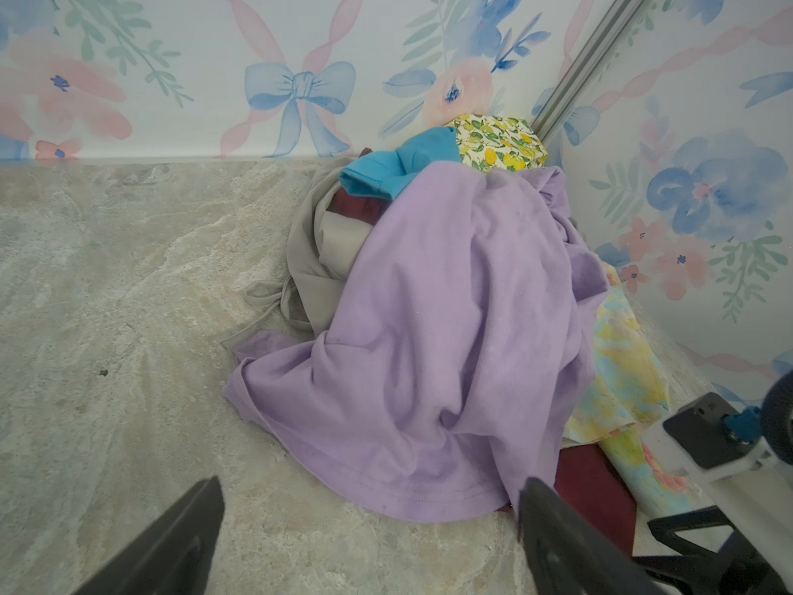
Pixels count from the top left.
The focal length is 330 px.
Input: the lavender cloth located at 422,405 broader than 300 millimetres
Answer yes or no.
Output: no
Input: How much distance separates the camera from the grey cloth located at 325,236 in millimeters? Digits only.
Output: 244
Input: Please, the length of the lavender cloth located at 422,405 in millimeters? Digits only.
Output: 323
Input: depth from camera for the floral cloth located at 497,141
Measure in millimeters. Digits only.
Output: 549
Input: depth check: the lavender cloth located at 422,405 vs the teal cloth located at 375,176, which is farther
Output: teal cloth
